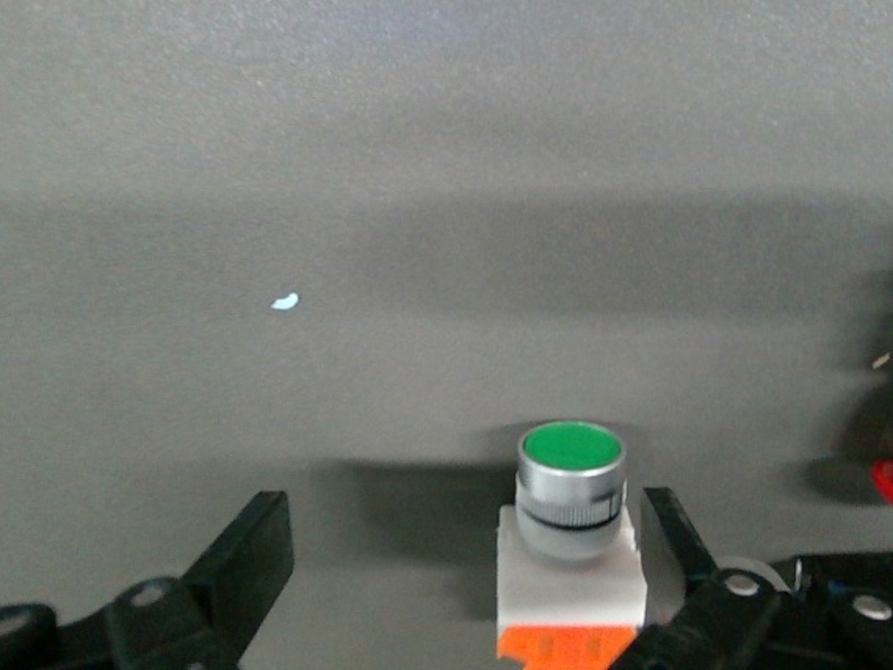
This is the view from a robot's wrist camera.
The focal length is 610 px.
Estimate how far the green button sits to the left or right of the gripper tips.
=> 2.8 centimetres right
in gripper frame, up/down to the green button?
=> 2.7 centimetres up
